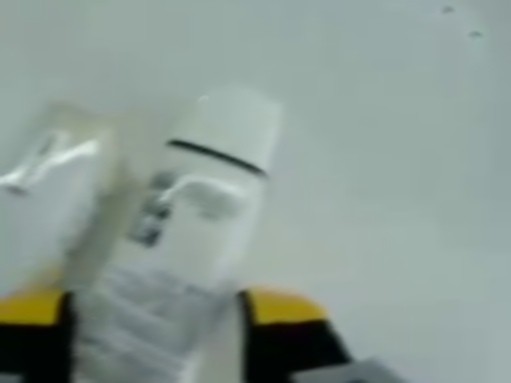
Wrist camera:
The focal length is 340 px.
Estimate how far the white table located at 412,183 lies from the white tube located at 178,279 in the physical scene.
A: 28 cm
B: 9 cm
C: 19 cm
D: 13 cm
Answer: D
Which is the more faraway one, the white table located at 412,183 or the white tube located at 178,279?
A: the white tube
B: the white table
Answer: B
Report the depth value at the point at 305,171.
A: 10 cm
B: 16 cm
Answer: B
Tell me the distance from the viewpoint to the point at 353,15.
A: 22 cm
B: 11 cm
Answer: A
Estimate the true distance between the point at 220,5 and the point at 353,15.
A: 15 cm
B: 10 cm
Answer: B
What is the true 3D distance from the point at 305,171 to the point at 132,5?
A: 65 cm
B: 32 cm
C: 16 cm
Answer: C
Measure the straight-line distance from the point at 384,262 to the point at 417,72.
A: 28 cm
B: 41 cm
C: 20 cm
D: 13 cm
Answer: D
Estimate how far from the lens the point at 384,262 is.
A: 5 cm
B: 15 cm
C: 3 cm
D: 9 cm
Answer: B
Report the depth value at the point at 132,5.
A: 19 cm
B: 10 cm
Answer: A
